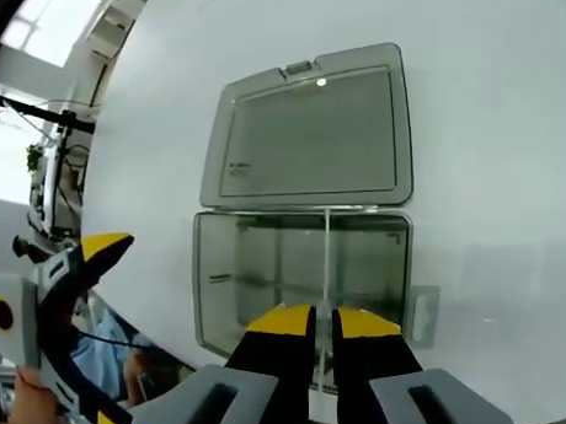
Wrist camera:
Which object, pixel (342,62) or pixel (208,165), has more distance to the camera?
pixel (208,165)

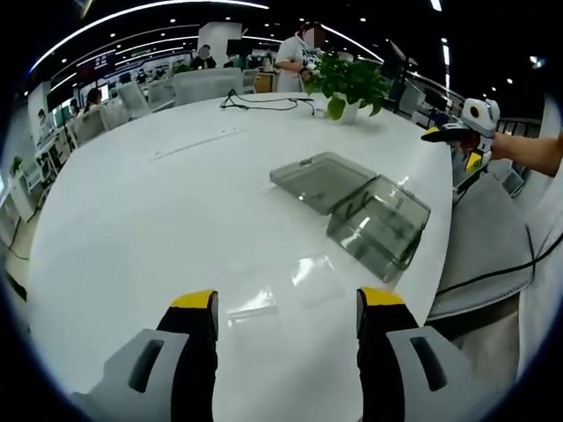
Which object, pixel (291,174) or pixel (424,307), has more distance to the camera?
pixel (291,174)

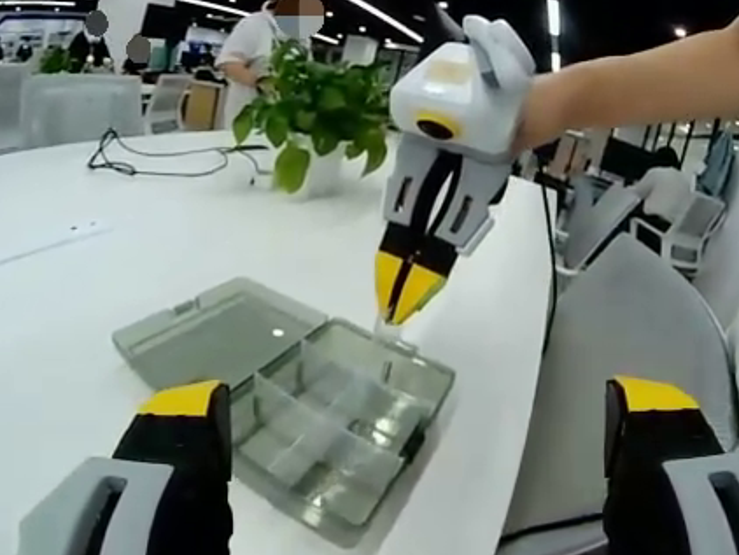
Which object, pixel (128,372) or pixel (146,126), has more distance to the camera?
pixel (146,126)

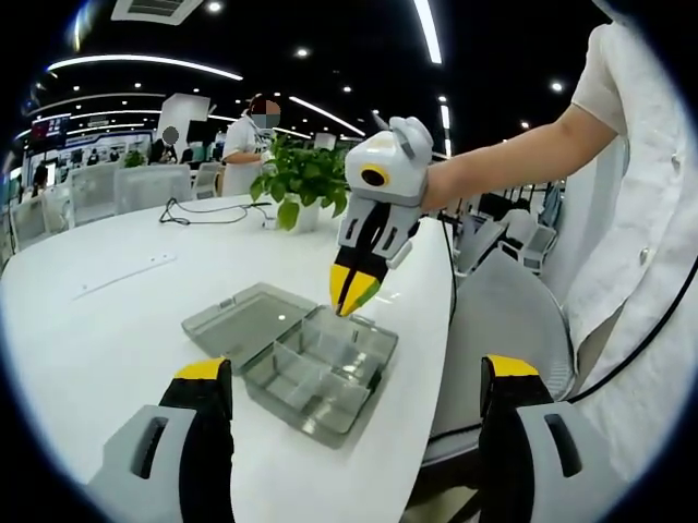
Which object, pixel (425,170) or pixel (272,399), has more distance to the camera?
pixel (425,170)

